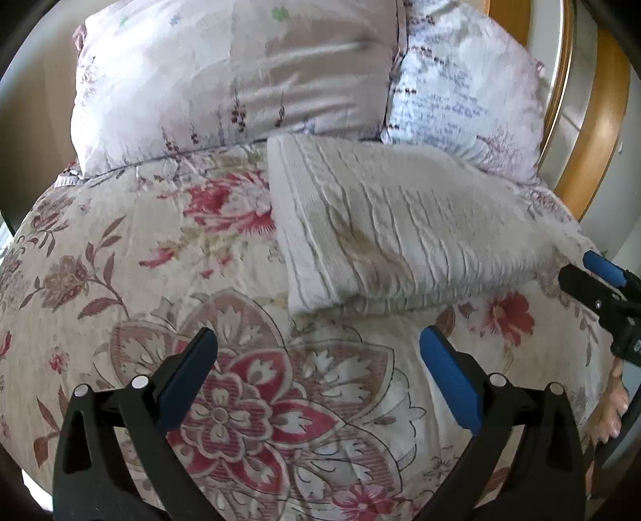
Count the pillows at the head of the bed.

Two pillows

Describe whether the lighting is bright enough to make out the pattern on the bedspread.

The lighting is soft but bright enough to see the bedspread's pattern clearly.

From the camera, how far is the floral quilt near (119, 249)? Give it in centimetres. A rough figure will do. Number only.

17

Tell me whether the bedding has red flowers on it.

Yes, the bedding has red flowers printed on it.

